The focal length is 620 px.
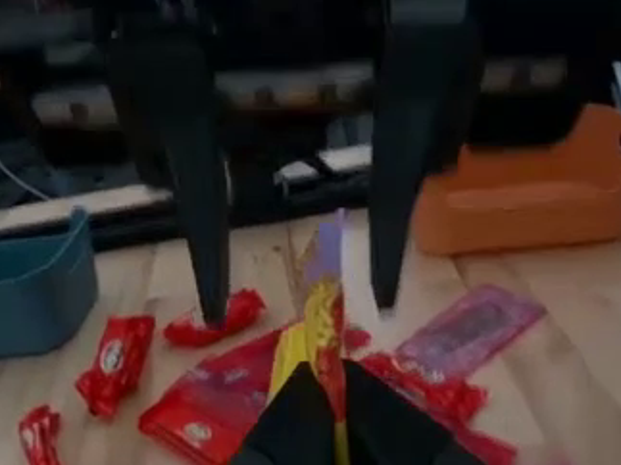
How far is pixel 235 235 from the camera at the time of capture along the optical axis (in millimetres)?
659

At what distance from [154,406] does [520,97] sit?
31.4 cm

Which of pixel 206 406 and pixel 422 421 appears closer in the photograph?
pixel 422 421

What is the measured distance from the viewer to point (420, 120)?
0.562ft

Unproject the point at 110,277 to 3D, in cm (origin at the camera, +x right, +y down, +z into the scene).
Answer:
(-20.1, 4.5, 61.0)

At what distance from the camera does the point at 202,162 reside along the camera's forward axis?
0.164m

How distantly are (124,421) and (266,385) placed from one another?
0.104 meters

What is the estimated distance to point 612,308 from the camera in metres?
0.469

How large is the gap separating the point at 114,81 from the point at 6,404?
0.373 m

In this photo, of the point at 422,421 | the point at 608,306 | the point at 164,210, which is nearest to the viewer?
the point at 422,421

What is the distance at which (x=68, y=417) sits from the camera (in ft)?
1.410

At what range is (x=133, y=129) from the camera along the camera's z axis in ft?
0.606

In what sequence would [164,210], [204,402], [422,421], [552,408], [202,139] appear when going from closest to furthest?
1. [422,421]
2. [202,139]
3. [552,408]
4. [204,402]
5. [164,210]

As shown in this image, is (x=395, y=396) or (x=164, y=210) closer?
(x=395, y=396)

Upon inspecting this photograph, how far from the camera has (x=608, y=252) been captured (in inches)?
21.15

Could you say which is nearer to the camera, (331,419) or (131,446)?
(331,419)

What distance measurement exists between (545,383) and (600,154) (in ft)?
0.953

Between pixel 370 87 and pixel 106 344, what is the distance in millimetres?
343

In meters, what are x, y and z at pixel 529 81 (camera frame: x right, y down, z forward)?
(0.066, -0.046, 0.199)

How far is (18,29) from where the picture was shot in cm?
17.5

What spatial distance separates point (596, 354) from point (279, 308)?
24.0 centimetres

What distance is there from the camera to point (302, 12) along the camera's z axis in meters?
0.192

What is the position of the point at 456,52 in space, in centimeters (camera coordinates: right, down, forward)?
(3.8, -4.7, 17.2)
